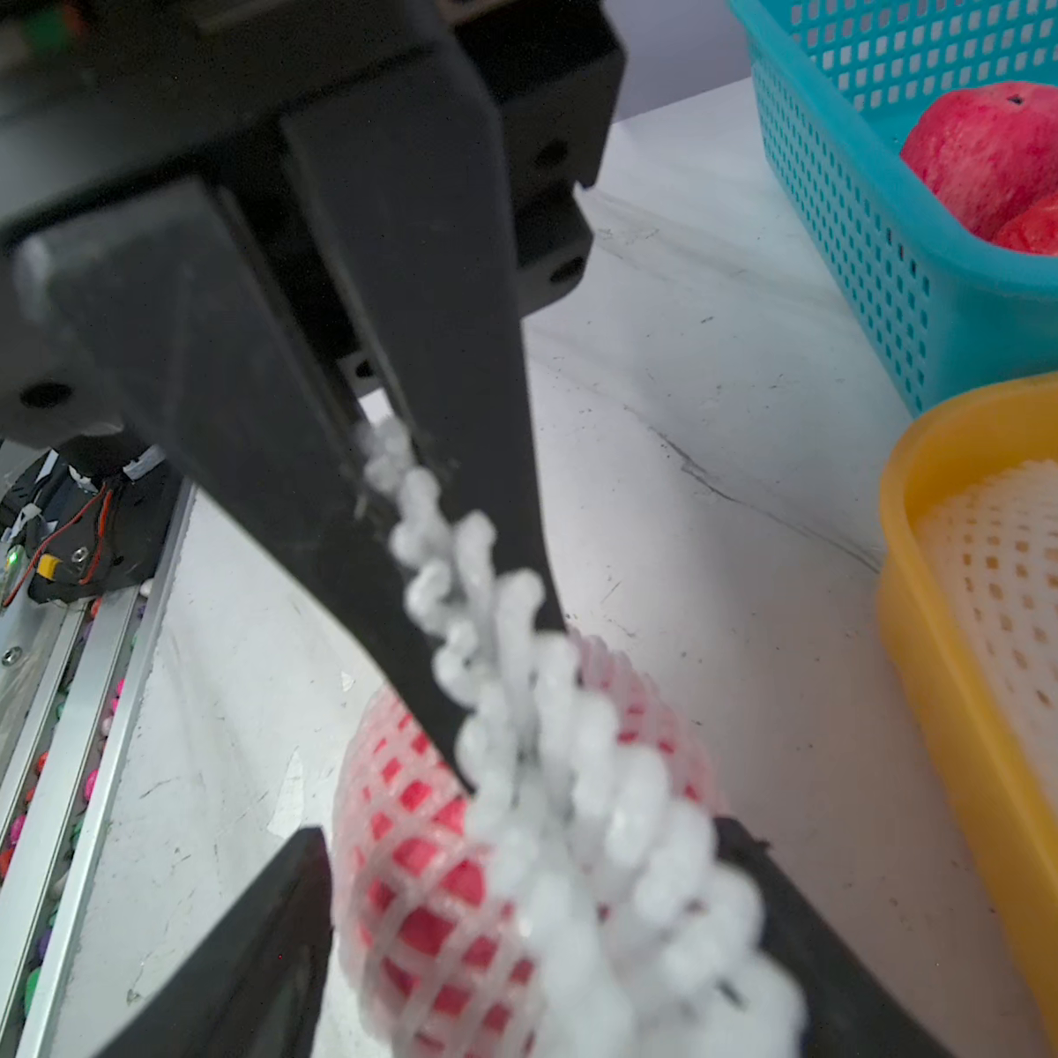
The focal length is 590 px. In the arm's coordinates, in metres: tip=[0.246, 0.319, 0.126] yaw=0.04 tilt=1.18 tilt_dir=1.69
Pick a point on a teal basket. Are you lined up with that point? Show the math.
Teal basket: pixel (973, 314)
Going straight down, the gripper lands at: (579, 953)
Offset right in the image ~ 0.141 m
Offset up in the image ~ 0.139 m
Image right, in the arm's axes = (cos(yaw), sin(yaw)) = (cos(0.04), sin(0.04)) = (0.999, 0.040)
Image up, in the arm's axes = (-sin(yaw), cos(yaw)) = (-0.040, 0.999)
Move = offset right * image right + offset up * image up = 0.141 * (0.999, 0.040) + 0.139 * (-0.040, 0.999) = (0.135, 0.145) m
Goal = tip + move = (0.246, 0.319) + (0.135, 0.145) = (0.381, 0.464) m
Distance to move = sqrt(0.135**2 + 0.145**2) = 0.198 m
Lined up (within 0.02 m)? 0.198 >= 0.02, so no
